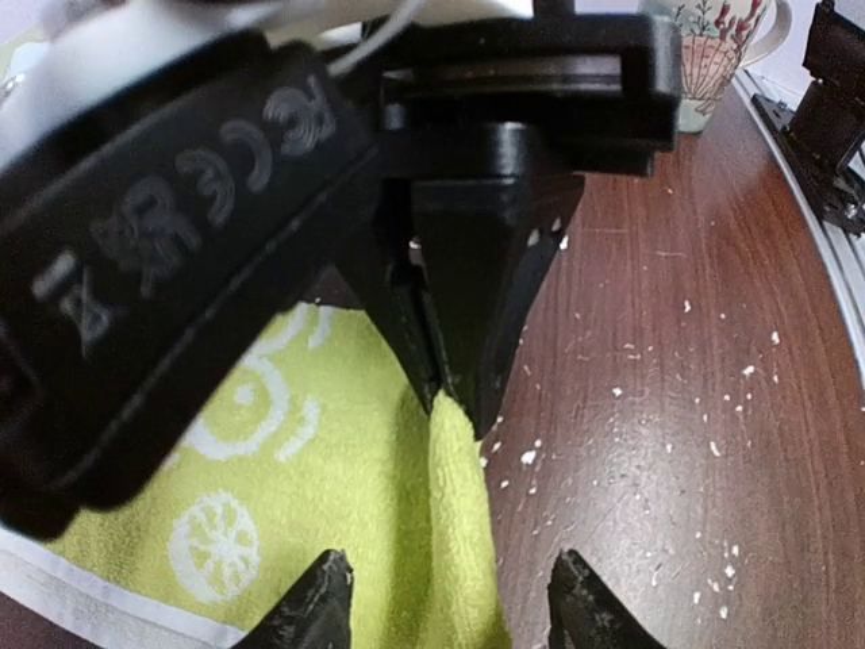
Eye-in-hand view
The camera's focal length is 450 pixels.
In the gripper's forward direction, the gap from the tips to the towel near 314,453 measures 4.0 cm.
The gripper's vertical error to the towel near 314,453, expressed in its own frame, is 0.2 cm up.
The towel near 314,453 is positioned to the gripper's left.
